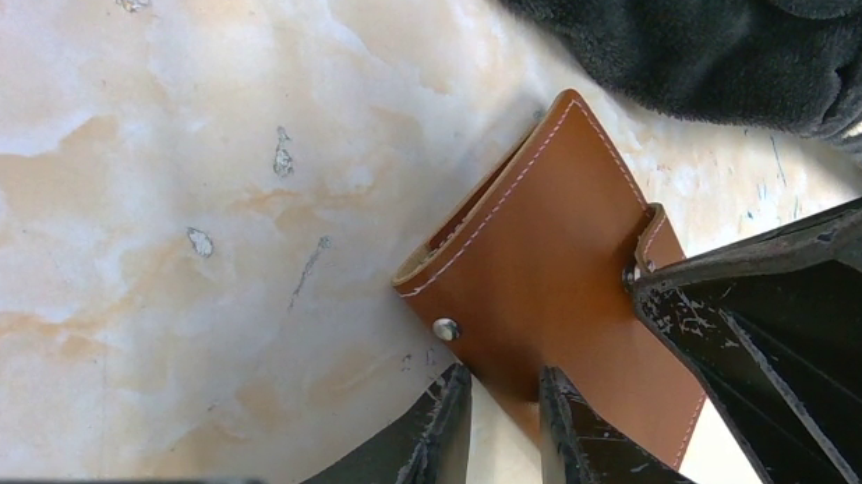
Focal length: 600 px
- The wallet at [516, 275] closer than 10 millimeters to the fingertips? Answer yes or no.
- no
